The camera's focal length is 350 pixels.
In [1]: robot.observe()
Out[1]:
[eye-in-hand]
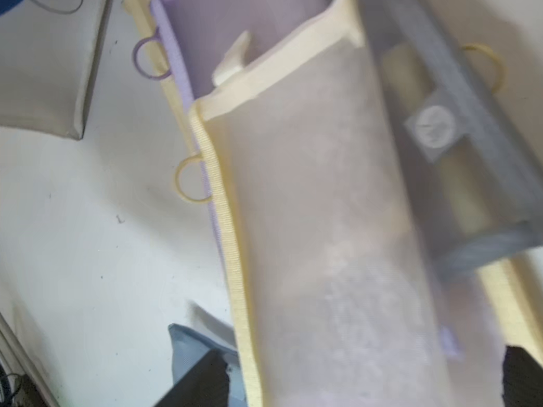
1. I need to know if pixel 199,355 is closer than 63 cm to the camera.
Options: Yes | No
Yes
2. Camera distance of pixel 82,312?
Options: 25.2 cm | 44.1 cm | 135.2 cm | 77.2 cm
44.1 cm
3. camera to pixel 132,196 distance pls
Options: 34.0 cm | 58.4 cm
34.0 cm
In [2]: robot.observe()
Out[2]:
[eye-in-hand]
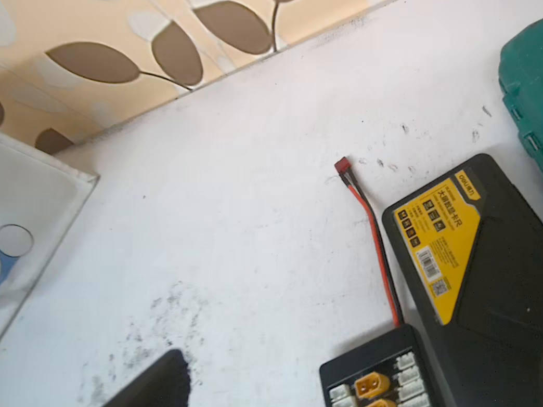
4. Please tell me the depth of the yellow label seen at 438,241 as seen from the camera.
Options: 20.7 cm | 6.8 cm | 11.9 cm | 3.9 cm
20.7 cm
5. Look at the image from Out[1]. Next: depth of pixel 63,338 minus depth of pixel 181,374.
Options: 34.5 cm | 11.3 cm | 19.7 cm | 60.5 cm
19.7 cm
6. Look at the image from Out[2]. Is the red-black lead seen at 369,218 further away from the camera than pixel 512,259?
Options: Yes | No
Yes
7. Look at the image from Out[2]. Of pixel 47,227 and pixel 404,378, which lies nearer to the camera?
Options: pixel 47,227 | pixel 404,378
pixel 404,378
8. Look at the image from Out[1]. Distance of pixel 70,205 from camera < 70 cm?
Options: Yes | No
Yes
